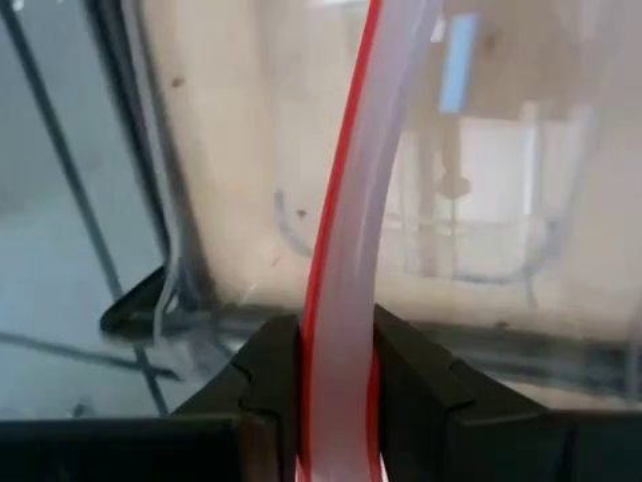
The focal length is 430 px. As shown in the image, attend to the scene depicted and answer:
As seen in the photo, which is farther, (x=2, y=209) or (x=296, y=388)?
(x=2, y=209)

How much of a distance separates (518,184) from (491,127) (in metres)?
0.029

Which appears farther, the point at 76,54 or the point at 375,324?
the point at 76,54

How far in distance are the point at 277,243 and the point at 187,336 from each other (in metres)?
0.085

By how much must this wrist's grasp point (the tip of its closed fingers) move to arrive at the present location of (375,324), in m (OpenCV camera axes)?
(0.011, -0.002, -0.017)

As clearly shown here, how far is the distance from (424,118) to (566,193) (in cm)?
7.0

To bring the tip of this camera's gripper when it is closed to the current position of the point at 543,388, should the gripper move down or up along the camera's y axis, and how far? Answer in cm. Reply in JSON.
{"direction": "down", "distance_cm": 5.5}

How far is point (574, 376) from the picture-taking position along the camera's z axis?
223 mm

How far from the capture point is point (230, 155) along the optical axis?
0.787ft

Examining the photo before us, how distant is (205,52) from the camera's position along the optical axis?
8.51 inches

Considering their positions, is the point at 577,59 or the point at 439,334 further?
the point at 439,334

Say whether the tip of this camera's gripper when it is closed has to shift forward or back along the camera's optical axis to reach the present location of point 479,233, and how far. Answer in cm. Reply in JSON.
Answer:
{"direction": "forward", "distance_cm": 10.8}

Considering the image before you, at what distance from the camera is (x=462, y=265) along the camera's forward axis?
9.01 inches

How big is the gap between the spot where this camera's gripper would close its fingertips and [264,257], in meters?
0.160

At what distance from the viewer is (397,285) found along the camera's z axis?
0.246 meters

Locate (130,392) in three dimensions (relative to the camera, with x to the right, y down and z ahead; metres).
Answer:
(-0.934, 0.744, 2.032)

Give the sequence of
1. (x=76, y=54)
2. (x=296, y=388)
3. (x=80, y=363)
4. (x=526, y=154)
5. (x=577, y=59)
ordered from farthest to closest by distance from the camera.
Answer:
1. (x=80, y=363)
2. (x=76, y=54)
3. (x=526, y=154)
4. (x=577, y=59)
5. (x=296, y=388)

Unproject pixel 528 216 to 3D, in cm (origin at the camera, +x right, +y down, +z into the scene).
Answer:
(9.5, -1.1, 20.7)

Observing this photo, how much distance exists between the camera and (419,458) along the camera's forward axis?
0.068 metres

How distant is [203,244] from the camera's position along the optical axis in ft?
0.905

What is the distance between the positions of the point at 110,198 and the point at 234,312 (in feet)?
4.444

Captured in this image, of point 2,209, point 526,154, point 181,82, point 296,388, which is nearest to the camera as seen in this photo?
point 296,388

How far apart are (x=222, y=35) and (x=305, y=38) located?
0.043m

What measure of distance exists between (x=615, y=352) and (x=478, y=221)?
0.307ft

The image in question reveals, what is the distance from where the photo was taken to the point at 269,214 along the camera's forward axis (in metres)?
0.250

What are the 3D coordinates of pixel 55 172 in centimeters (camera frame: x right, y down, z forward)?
(-94.9, -24.7, 146.7)

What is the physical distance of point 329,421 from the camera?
0.250ft
